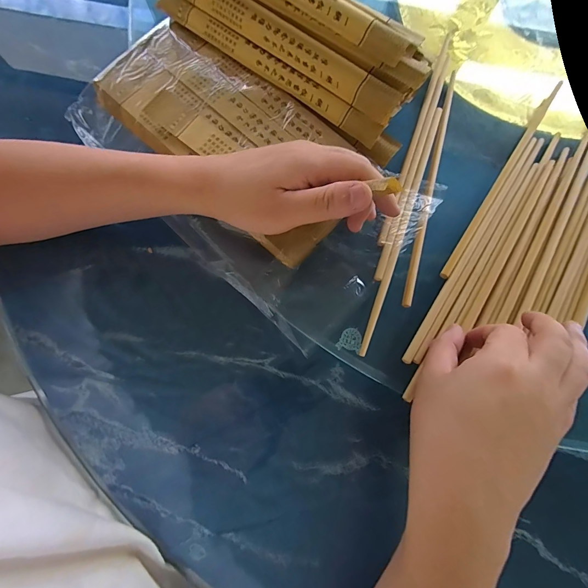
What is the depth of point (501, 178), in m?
0.313
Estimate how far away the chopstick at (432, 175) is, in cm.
31.1
